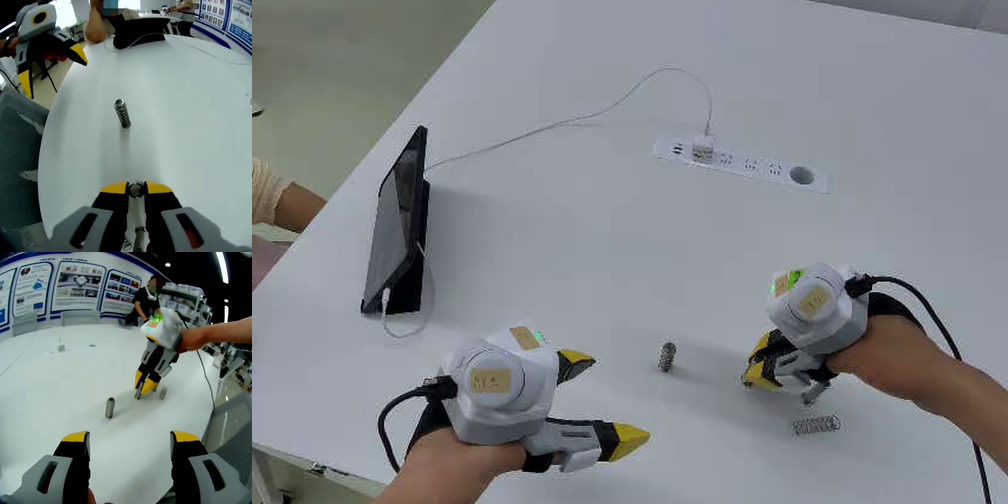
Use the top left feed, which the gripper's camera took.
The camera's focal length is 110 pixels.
Estimate the camera's range to the point at column 55, row 194.
Answer: 145 millimetres
Estimate the camera's range to the spring at column 122, row 113.
Answer: 149 millimetres
Estimate the camera's range to the point at column 153, row 149.
Answer: 161 millimetres
Estimate the camera's range to the point at column 198, row 140.
Answer: 154 millimetres
Estimate the camera's range to the point at column 112, row 151.
Answer: 170 millimetres
Estimate the camera's range to the point at column 135, row 124.
Answer: 186 millimetres
How far back is the point at column 157, row 57 relative to the point at column 201, row 155, as seen by the camera?
Answer: 143 millimetres
